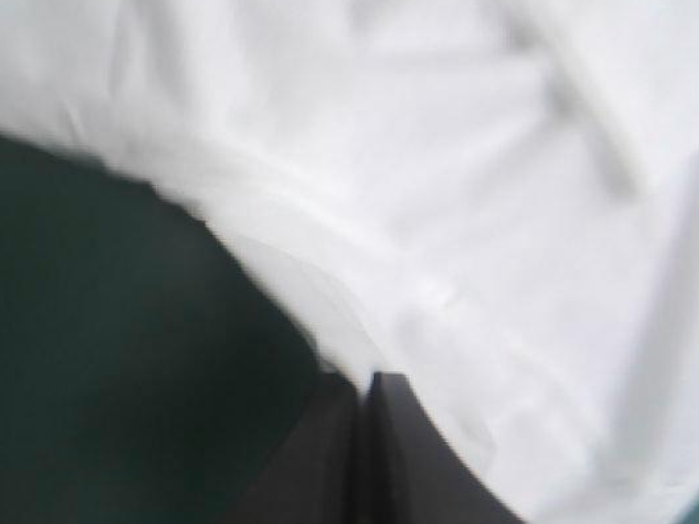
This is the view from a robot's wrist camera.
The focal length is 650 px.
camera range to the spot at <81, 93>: 0.17 m
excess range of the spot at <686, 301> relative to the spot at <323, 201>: 0.04 m
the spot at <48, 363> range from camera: 0.18 m
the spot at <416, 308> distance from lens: 0.20 m
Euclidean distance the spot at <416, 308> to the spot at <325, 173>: 0.05 m
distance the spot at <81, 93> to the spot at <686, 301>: 0.20 m
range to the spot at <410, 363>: 0.20 m
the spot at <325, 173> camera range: 0.19 m
